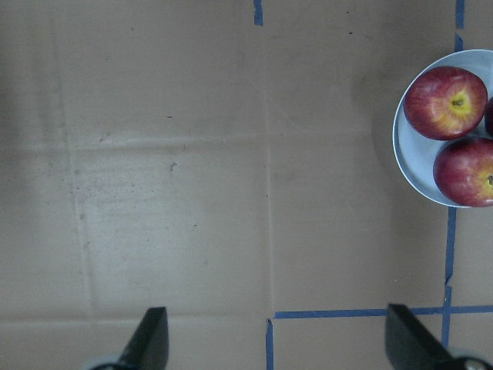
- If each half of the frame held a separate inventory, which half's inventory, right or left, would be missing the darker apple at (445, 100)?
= left
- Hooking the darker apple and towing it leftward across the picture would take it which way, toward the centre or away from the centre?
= toward the centre
